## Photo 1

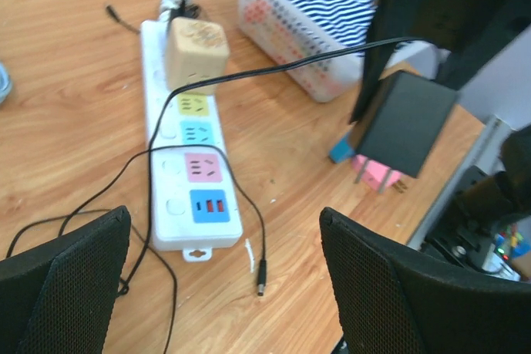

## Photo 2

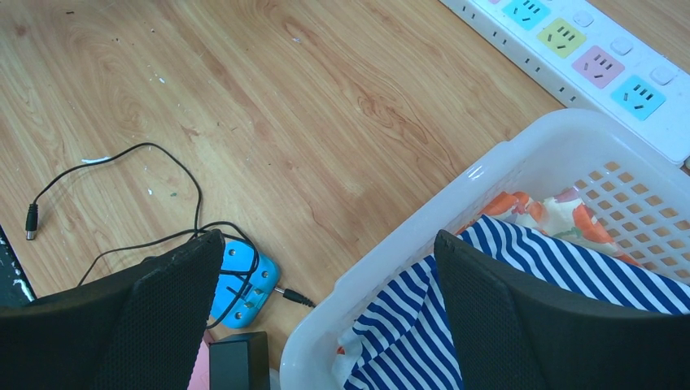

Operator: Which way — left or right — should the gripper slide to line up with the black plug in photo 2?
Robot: Left
